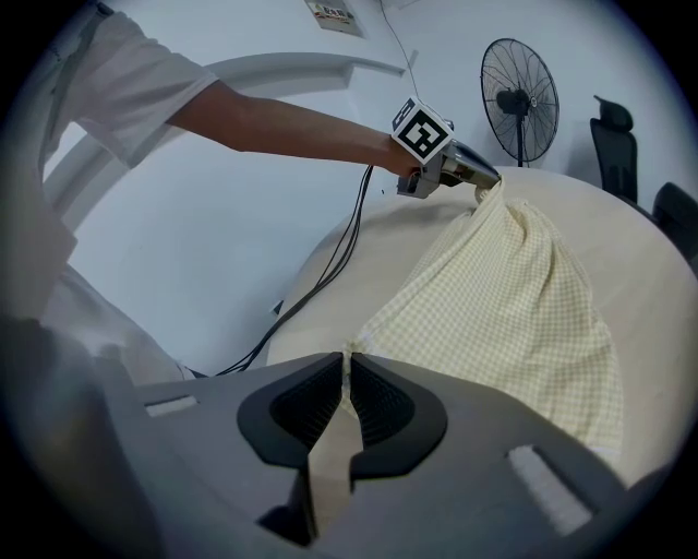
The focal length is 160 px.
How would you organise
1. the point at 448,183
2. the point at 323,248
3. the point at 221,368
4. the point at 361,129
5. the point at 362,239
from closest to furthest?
the point at 361,129 → the point at 448,183 → the point at 362,239 → the point at 323,248 → the point at 221,368

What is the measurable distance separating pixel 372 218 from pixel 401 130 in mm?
245

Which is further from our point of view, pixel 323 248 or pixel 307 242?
pixel 307 242

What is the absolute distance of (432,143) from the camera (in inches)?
6.98

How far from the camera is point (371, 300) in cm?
22.6

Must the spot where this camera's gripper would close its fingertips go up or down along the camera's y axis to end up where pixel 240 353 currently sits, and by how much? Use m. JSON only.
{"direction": "down", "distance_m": 0.350}

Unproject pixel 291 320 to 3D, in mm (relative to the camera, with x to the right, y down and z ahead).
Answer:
(-98, 79, 258)

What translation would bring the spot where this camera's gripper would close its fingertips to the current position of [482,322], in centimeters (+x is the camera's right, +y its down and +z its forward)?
(14.0, -0.2, 3.0)

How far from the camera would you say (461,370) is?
0.387 feet

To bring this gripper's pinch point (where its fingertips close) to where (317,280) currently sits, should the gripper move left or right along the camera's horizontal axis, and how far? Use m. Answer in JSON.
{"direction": "left", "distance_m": 0.056}

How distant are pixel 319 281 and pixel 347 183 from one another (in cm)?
78.9

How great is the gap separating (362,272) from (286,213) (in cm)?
58.9

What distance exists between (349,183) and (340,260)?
29.81 inches

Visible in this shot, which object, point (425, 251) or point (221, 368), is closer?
point (425, 251)

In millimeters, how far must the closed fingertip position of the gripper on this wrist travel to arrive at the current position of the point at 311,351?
115

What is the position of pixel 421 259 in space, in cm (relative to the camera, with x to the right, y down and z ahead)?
(10.7, -2.0, 23.8)

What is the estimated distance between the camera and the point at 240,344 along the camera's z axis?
2.227ft

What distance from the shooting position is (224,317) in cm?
60.3

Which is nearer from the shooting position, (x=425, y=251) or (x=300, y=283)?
(x=425, y=251)

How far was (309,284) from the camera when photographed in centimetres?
31.1

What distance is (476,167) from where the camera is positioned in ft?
0.648

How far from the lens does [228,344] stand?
0.634 meters

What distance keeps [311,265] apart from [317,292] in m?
0.097

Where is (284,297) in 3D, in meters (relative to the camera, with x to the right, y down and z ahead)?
(-0.340, 0.127, 0.800)

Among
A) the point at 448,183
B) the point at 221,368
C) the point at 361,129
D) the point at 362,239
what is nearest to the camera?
the point at 361,129

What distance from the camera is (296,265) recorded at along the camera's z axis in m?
0.802

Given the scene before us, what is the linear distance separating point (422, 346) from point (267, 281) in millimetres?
730
